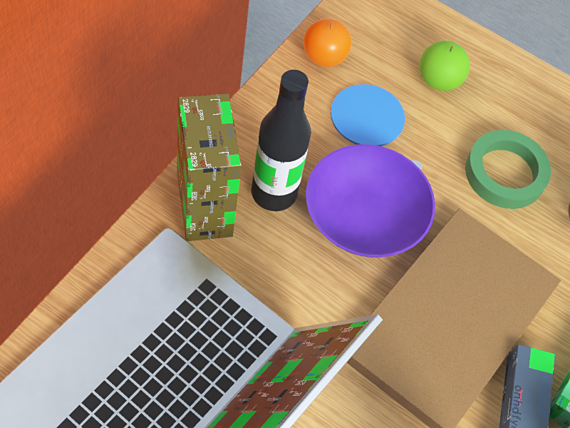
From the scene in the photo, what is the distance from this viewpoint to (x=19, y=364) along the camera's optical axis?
3.497ft

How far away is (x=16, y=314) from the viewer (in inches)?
62.89

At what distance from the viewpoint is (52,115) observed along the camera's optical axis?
4.327 feet

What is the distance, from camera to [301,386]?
3.073 ft

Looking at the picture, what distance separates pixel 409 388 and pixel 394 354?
44mm

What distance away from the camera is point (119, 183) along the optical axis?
65.47 inches

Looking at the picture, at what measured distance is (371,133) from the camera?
1.282 m

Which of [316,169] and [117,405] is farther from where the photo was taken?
[316,169]

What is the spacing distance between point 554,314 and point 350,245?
0.877 feet

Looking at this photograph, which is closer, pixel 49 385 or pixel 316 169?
pixel 49 385

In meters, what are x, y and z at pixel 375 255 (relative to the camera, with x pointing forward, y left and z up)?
(1.146, -0.109, -0.050)

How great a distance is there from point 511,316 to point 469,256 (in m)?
0.090

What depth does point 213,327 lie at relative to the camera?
3.642 feet

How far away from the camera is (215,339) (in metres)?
1.103

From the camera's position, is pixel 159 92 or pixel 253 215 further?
pixel 159 92

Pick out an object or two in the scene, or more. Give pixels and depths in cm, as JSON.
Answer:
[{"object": "bowl", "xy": [370, 200], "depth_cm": 122.9}, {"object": "box", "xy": [452, 321], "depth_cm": 113.3}]

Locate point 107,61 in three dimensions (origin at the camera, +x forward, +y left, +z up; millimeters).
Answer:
(1371, 255, 219)

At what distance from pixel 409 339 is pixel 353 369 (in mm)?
75
